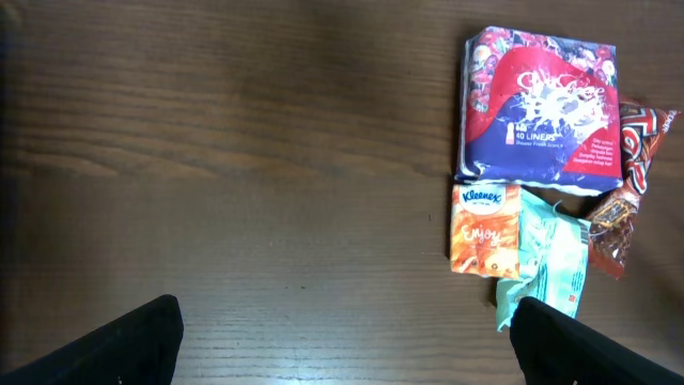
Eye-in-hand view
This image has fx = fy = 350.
Give the depth of the teal packet relative to the camera. Measure in cm. Roughly is fine.
29
How broad is the purple liner pack in cm? Roughly is fine.
13
